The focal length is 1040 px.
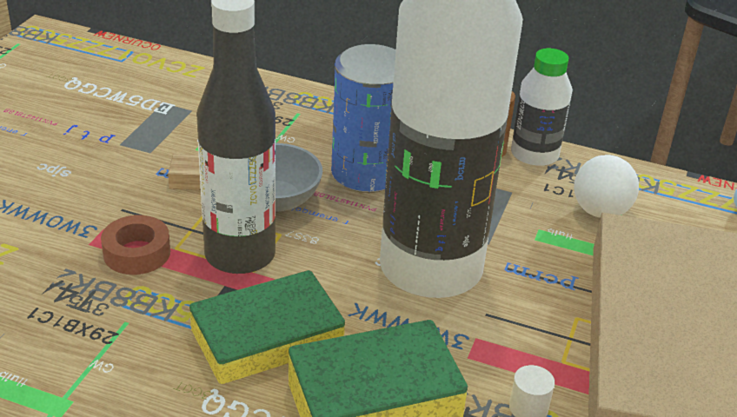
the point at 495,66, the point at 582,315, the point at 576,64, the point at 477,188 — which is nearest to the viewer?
the point at 495,66

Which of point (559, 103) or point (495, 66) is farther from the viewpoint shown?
point (559, 103)

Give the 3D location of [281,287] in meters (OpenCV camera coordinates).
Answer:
(-0.068, 0.061, 0.810)

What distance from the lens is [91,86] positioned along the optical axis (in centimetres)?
108.0

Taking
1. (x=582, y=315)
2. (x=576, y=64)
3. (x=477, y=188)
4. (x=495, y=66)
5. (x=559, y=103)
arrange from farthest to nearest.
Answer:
(x=576, y=64) → (x=559, y=103) → (x=582, y=315) → (x=477, y=188) → (x=495, y=66)

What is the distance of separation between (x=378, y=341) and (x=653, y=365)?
196 mm

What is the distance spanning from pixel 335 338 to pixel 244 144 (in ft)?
0.53

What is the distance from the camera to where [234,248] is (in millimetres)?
843

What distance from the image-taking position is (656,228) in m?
0.87

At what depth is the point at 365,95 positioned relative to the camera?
89.1 centimetres

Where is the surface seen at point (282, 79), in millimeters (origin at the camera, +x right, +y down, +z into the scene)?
(-91, -137, 1111)

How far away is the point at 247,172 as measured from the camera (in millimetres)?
800

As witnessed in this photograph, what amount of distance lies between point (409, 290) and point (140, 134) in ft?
1.09

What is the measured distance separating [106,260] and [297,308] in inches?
6.96

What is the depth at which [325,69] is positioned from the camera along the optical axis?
7.859 ft

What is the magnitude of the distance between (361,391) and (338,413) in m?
0.03

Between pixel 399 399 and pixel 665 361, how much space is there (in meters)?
0.20

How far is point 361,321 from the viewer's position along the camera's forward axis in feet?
2.70

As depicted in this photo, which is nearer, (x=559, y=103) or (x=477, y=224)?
(x=477, y=224)

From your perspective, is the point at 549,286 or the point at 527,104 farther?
the point at 527,104

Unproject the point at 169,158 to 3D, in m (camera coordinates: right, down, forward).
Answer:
(-0.188, -0.047, 0.985)

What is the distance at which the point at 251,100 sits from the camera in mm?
773

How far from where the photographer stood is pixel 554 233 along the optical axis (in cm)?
92.5
